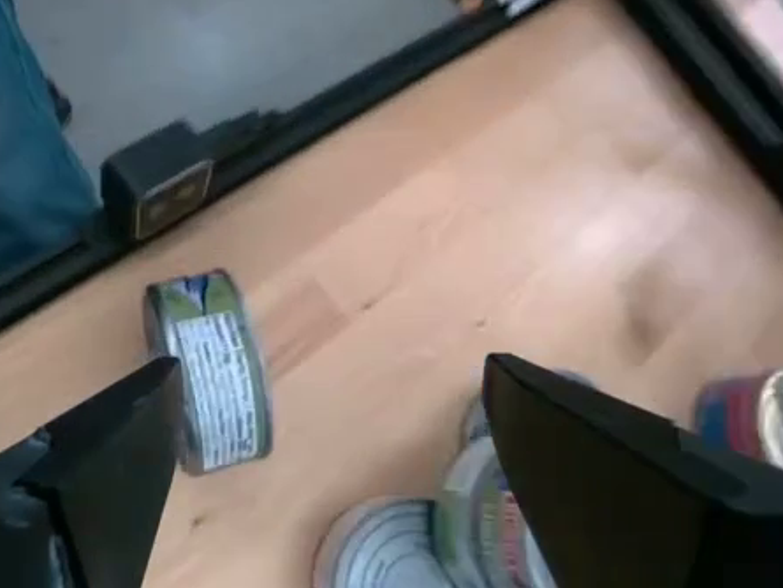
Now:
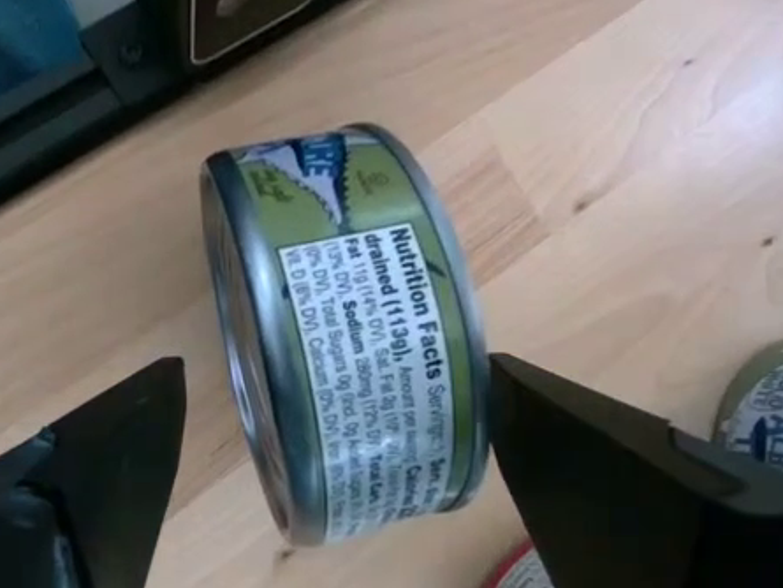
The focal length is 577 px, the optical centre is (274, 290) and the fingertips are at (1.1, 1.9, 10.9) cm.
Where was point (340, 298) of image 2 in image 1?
[201, 341]
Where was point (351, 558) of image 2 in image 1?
[240, 522]
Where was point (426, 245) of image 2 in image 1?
[238, 318]
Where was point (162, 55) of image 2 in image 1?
[119, 235]
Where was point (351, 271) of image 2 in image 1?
[205, 330]
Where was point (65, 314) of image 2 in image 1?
[64, 378]
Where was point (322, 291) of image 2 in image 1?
[193, 338]
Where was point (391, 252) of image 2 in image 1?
[223, 322]
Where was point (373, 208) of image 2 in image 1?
[217, 305]
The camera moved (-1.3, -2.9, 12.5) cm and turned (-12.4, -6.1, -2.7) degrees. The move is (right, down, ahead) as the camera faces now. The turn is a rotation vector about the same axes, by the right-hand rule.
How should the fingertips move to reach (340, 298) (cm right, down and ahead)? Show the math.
Match in image 1: (201, 341)
Lens distortion: small
With the camera's turn undone = (201, 341) rotated by (12.4, 6.1, 2.7) degrees = (263, 214)
Shift in y = 214 - 298 = -84 px
Pixels from centre = 214 - 290 = -76 px
Depth = (focal length * move down - pixels from centre * move ahead) / shift = (577 * (-2.9) - (-76) * 12.5) / (-84) = (-1673.3 - (-950)) / (-84) = -723.3 / (-84) = 8.6 cm
Right of the camera = (x - centre x) * depth / focal length = (340 - 274) * 8.6 / 577 = 1.0 cm
Down from the camera = (y - centre y) * depth / focal length = (298 - 290) * 8.6 / 577 = 0.1 cm
Offset = (right, down, depth) - fingertips = (1.0, 0.1, 8.6) - (1.1, 1.9, 10.9) = (-0.1, -1.8, -2.3) cm
Would closing now pinch that exact spot? no
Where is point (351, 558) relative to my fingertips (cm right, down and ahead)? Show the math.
Match in image 1: (240, 522)
Lens distortion: small
With the camera's turn undone = (240, 522) rotated by (12.4, 6.1, 2.7) degrees = (294, 386)
Shift in y = 386 - 558 = -172 px
Pixels from centre = 386 - 290 = 96 px
Depth = (focal length * move down - pixels from centre * move ahead) / shift = (577 * (-2.9) - 96 * 12.5) / (-172) = (-1673.3 - 1200) / (-172) = -2873.3 / (-172) = 16.7 cm
Right of the camera = (x - centre x) * depth / focal length = (351 - 274) * 16.7 / 577 = 2.2 cm
Down from the camera = (y - centre y) * depth / focal length = (558 - 290) * 16.7 / 577 = 7.8 cm
Offset = (right, down, depth) - fingertips = (2.2, 7.8, 16.7) - (1.1, 1.9, 10.9) = (1.1, 5.9, 5.8) cm
Would closing now pinch that exact spot? no
